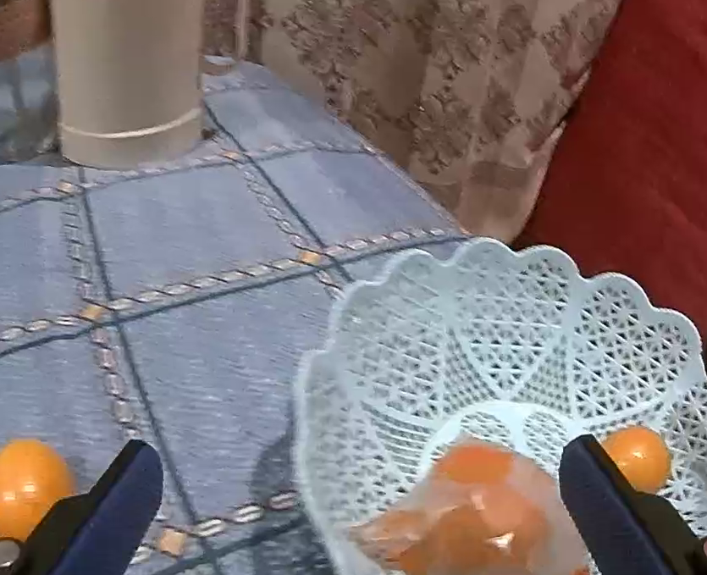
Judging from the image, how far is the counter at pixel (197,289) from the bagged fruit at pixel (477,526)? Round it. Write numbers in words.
nineteen centimetres
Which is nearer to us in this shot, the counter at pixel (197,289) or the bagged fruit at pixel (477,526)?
the bagged fruit
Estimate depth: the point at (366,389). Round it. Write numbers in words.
twenty-one centimetres
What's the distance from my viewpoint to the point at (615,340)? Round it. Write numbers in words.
twenty-five centimetres
